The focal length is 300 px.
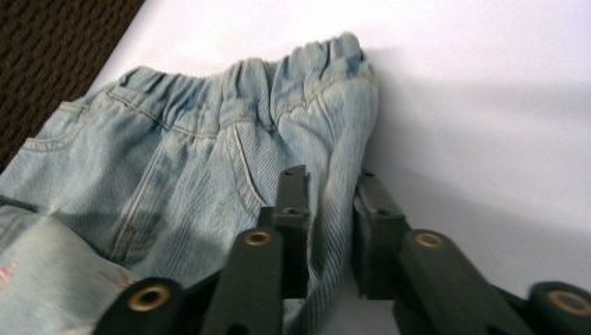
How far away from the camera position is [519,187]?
0.105 metres

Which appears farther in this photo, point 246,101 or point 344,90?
point 246,101

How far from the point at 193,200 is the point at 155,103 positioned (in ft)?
0.279

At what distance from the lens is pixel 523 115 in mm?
114

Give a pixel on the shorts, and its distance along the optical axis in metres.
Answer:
(173,168), 0.196 metres

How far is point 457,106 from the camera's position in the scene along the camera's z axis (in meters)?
0.129

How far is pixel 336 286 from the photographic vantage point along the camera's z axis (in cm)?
8.2

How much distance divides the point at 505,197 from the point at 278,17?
19.9cm

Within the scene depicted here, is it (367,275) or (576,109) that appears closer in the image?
(367,275)

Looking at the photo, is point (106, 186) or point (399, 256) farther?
point (106, 186)

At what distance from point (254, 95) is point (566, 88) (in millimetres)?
145

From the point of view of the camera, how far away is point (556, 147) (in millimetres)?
104

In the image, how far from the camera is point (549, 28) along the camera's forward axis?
0.397ft

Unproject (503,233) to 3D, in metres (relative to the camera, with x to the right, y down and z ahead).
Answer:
(0.071, 0.023, 0.102)

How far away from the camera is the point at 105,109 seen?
22.5 cm

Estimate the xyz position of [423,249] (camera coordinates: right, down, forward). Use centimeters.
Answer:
(2.8, 1.8, 6.6)

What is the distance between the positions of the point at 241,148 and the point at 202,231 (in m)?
0.051

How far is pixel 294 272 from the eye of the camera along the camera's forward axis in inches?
3.01
